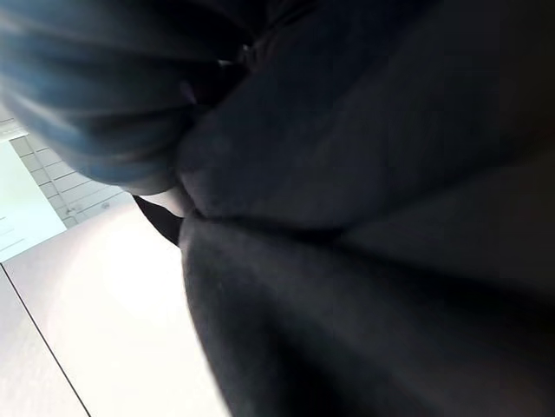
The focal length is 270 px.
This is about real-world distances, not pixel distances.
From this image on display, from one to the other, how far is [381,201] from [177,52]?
57mm

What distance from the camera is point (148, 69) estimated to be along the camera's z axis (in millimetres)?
63

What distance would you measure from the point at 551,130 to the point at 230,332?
0.239ft

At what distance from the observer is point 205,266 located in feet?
0.270

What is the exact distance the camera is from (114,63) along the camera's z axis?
5.9 centimetres

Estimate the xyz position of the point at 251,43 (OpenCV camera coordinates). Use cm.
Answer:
(-0.3, -4.4, 6.8)

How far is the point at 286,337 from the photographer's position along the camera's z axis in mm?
69

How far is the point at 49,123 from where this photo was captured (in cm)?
6.6

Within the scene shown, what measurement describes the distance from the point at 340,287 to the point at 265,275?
2.0cm

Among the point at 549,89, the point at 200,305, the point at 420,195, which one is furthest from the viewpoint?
the point at 200,305

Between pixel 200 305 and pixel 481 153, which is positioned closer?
pixel 481 153

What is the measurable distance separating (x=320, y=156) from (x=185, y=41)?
0.040 meters

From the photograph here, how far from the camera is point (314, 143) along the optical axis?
0.226 ft

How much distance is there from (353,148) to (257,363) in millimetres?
57

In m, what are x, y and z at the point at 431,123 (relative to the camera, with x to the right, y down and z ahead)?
(0.033, -0.019, 0.054)

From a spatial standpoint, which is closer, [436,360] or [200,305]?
[436,360]

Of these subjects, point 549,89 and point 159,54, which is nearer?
point 549,89

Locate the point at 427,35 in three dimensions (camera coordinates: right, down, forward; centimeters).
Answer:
(3.1, -3.5, 5.1)

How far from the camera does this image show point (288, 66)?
73 millimetres

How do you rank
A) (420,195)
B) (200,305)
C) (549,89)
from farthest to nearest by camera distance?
(200,305)
(420,195)
(549,89)

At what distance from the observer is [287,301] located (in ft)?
0.223

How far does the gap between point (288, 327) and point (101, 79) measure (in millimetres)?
72

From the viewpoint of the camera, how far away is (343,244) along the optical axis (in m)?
0.065
